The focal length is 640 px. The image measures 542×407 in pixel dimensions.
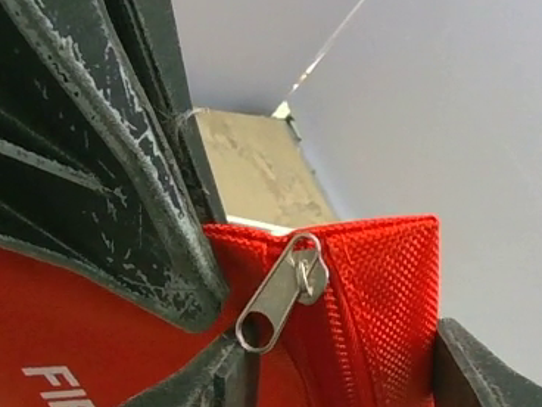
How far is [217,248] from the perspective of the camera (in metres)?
0.129

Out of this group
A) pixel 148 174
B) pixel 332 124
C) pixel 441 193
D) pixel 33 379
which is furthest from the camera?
pixel 332 124

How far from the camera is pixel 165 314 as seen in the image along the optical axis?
133 millimetres

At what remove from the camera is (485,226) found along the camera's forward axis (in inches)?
26.83

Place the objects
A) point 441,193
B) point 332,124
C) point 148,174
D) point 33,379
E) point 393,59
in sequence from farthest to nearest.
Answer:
1. point 332,124
2. point 393,59
3. point 441,193
4. point 33,379
5. point 148,174

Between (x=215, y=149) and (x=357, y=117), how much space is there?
189 mm

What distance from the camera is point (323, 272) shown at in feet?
0.388

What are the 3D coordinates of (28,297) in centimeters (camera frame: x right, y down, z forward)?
(-5.5, 2.2, 15.3)

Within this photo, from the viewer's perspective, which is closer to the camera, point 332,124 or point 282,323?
point 282,323

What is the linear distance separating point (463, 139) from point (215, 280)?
627 mm

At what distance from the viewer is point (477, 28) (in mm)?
694

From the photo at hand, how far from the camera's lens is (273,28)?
2.623 ft

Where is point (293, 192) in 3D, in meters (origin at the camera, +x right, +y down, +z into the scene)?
(0.031, -0.012, 0.806)

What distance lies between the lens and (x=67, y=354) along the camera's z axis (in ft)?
0.536

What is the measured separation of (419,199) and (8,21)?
0.680m

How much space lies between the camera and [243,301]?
0.427ft

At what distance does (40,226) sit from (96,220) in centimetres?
1.4

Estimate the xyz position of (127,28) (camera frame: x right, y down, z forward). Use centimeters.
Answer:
(-2.4, -2.9, 11.4)

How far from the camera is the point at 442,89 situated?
0.728 meters

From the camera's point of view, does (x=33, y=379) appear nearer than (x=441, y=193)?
Yes

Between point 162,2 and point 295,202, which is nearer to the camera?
point 162,2

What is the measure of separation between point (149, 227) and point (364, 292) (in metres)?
0.041
